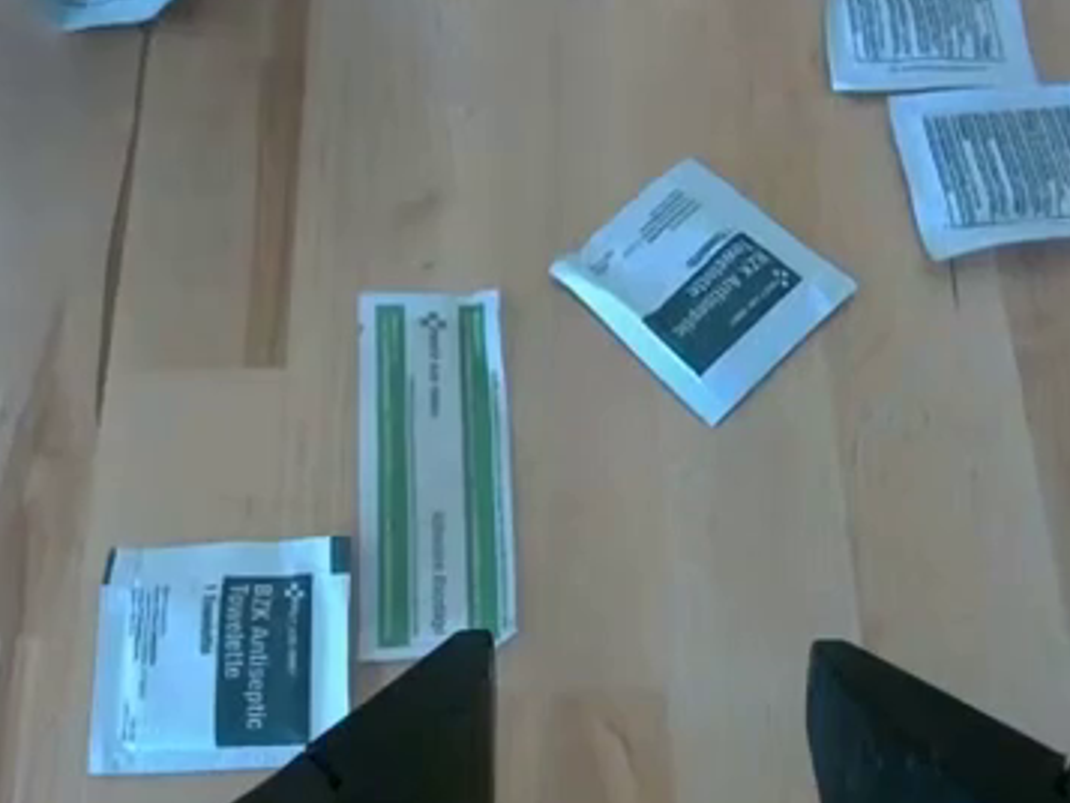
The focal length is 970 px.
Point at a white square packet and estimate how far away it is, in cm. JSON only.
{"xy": [921, 16], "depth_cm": 26.5}
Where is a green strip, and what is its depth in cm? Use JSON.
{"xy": [391, 322], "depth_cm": 23.6}
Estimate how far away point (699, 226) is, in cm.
24.3
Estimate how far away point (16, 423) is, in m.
0.229
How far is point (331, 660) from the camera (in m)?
0.210
